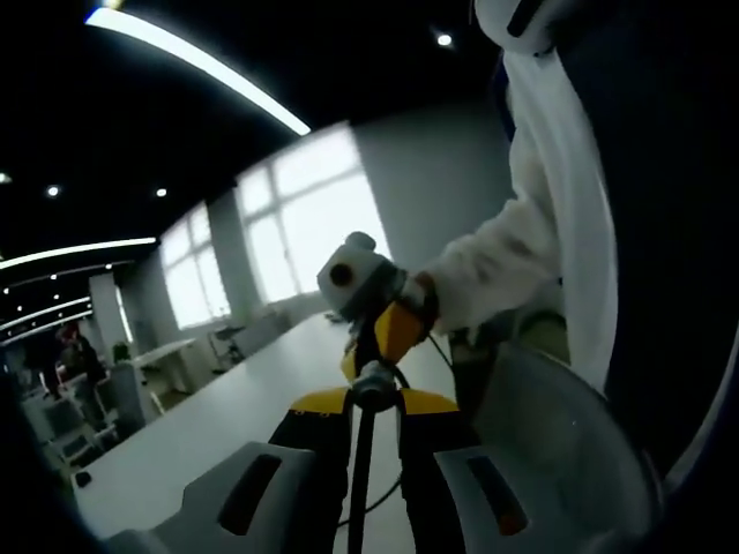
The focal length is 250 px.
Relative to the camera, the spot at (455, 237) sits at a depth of 228.3 cm.
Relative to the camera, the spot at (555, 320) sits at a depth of 207.6 cm.
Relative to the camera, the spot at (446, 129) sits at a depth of 209.9 cm.
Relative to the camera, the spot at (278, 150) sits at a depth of 242.0 cm.
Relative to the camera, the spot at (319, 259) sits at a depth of 258.2 cm.
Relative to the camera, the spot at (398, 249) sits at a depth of 239.7 cm.
